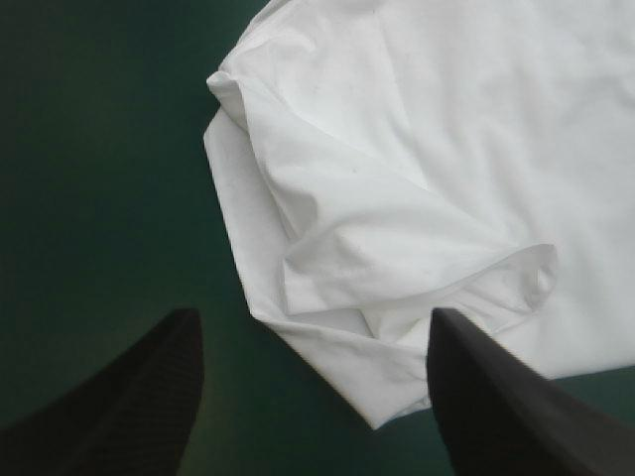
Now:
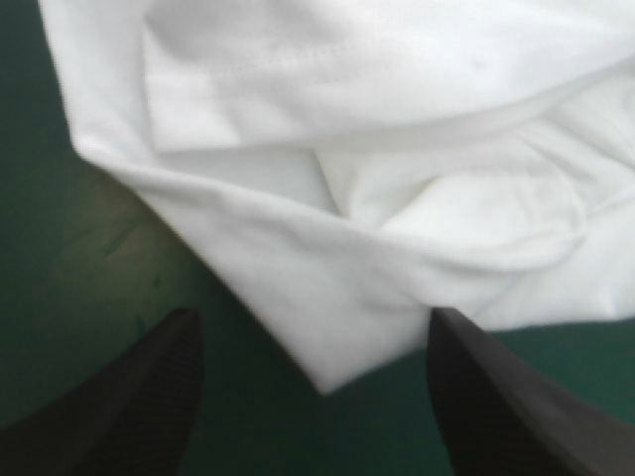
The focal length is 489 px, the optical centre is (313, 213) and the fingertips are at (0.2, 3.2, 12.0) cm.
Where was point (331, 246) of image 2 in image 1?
[372, 352]
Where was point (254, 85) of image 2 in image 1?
[332, 283]
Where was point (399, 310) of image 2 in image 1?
[406, 381]
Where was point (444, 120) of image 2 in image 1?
[415, 295]
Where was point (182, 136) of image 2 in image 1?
[301, 306]
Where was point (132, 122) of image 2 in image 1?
[274, 301]
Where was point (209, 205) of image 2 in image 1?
[314, 337]
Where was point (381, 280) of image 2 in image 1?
[397, 367]
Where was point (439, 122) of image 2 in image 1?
[413, 296]
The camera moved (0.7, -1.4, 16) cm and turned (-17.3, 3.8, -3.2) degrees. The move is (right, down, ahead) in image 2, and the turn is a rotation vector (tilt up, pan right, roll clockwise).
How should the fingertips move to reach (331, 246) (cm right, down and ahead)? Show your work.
In image 1: (372, 352)
Lens distortion: small
With the camera's turn undone = (372, 352) rotated by (17.3, -3.8, 3.2) degrees = (334, 203)
Parallax in y = 203 - 246 = -43 px
Pixels from centre = 203 - 213 = -10 px
Depth = (focal length * move down - pixels from centre * move ahead) / parallax = (489 * (-1.4) - (-10) * 16) / (-43) = (-684.6 - (-160)) / (-43) = -524.6 / (-43) = 12.2 cm
Right of the camera = (x - centre x) * depth / focal length = (331 - 313) * 12.2 / 489 = 0.4 cm
Down from the camera = (y - centre y) * depth / focal length = (246 - 213) * 12.2 / 489 = 0.8 cm
Offset = (right, down, depth) - fingertips = (0.4, 0.8, 12.2) - (0.2, 3.2, 12.0) = (0.2, -2.4, 0.2) cm
Between the fingers? no
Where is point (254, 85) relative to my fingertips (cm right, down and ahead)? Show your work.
In image 1: (332, 283)
Lens distortion: small
With the camera's turn undone = (332, 283) rotated by (17.3, -3.8, 3.2) degrees = (300, 134)
Parallax in y = 134 - 85 = 49 px
Pixels from centre = 134 - 213 = -79 px
Depth = (focal length * move down - pixels from centre * move ahead) / parallax = (489 * (-1.4) - (-79) * 16) / 49 = (-684.6 - (-1264)) / 49 = 579.4 / 49 = 11.8 cm
Right of the camera = (x - centre x) * depth / focal length = (254 - 313) * 11.8 / 489 = -1.4 cm
Down from the camera = (y - centre y) * depth / focal length = (85 - 213) * 11.8 / 489 = -3.1 cm
Offset = (right, down, depth) - fingertips = (-1.4, -3.1, 11.8) - (0.2, 3.2, 12.0) = (-1.6, -6.3, -0.2) cm
Between the fingers? no
